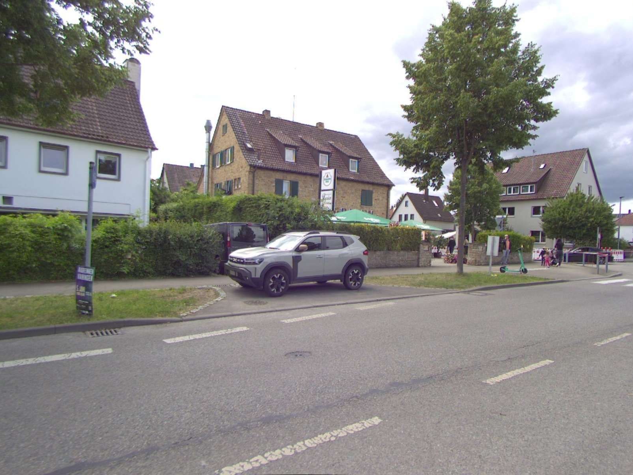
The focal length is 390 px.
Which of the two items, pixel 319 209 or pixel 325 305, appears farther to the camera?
pixel 319 209

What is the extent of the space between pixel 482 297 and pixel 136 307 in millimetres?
8463

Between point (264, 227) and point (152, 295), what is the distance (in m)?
6.62

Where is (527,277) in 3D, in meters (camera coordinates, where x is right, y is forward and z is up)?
(8.12, 15.23, -1.48)

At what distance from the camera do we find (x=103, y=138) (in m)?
20.5

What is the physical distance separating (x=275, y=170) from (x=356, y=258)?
67.5 feet

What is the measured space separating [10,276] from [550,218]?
4727cm

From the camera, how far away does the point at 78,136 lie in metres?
20.0

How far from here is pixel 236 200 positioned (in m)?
18.1

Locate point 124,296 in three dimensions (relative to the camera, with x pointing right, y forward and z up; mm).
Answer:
(-4456, 8866, -1312)

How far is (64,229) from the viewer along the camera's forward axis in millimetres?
11041

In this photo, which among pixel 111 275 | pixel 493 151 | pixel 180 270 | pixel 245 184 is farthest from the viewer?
pixel 245 184

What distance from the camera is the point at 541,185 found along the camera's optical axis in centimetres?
4884

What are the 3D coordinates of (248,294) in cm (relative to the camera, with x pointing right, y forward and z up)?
(-171, 973, -137)

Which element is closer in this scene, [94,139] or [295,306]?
[295,306]

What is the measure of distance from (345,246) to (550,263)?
57.8 feet

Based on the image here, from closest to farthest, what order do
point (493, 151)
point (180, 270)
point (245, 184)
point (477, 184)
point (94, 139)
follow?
point (180, 270)
point (493, 151)
point (94, 139)
point (245, 184)
point (477, 184)

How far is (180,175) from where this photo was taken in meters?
57.1

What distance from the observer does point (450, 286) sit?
12315 mm

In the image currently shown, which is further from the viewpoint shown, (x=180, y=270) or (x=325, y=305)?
(x=180, y=270)

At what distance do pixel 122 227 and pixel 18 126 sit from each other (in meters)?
10.9

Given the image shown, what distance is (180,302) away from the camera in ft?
28.1

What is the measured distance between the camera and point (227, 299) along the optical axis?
881cm
